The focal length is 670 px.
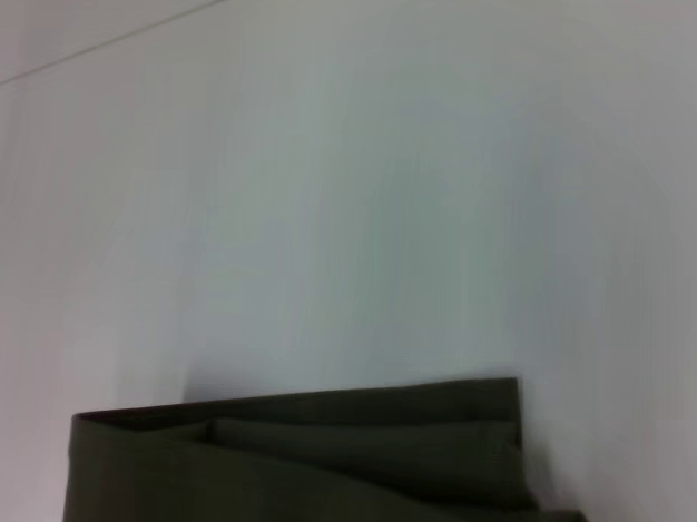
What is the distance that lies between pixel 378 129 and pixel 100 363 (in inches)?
8.94

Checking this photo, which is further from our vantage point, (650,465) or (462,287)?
(462,287)

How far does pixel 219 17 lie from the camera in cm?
43.9

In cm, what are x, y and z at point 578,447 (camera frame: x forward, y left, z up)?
(25.0, -8.5, -6.9)

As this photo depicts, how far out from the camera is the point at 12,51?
593mm

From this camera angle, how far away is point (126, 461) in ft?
1.017

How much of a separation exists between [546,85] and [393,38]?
3.69 inches

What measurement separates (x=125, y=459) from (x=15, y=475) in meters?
0.177

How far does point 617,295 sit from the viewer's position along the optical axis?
0.837ft

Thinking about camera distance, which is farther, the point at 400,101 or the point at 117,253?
the point at 117,253

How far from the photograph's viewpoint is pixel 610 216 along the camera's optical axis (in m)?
0.264

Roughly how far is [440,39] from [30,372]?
342 millimetres

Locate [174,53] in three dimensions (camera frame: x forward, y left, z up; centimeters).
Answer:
(45.7, 11.7, 13.9)

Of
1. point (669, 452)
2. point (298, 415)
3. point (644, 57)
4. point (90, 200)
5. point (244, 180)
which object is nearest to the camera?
point (669, 452)

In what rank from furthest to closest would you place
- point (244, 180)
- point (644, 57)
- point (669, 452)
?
point (244, 180) > point (644, 57) > point (669, 452)

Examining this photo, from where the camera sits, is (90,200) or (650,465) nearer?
(650,465)

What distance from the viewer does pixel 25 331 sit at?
0.478 metres

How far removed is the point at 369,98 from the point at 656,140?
0.146 metres

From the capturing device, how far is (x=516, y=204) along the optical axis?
0.288 metres

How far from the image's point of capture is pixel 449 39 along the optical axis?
33.1 centimetres

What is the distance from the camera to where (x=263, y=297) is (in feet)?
1.178

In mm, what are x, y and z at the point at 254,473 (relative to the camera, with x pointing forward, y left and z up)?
(288, 40, -90)

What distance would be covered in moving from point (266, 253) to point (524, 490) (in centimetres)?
18.1
